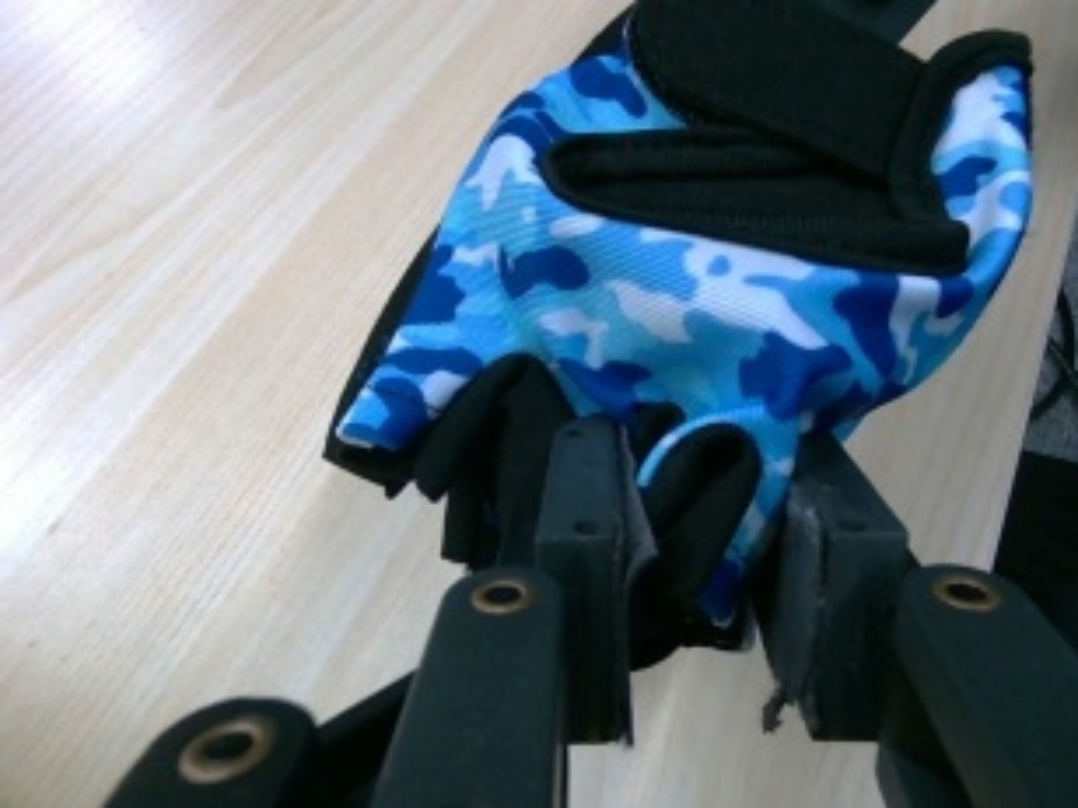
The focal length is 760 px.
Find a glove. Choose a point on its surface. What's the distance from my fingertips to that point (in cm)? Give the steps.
Where the fingertips would meet: at (691, 470), depth ≈ 11.4 cm
Glove: at (736, 218), depth ≈ 8.6 cm
Ahead = object depth - fingertip depth = 8.6 - 11.4 = -2.8 cm
Right of the fingertips ≈ 0.3 cm
Down from the fingertips ≈ -3.0 cm
Straight-line distance = √(ahead² + right² + down²) = √((-2.8)² + 0.3² + (-3.0)²) = 4.1 cm
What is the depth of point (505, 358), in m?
0.10
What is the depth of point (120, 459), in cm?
17.9
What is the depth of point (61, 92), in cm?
26.4
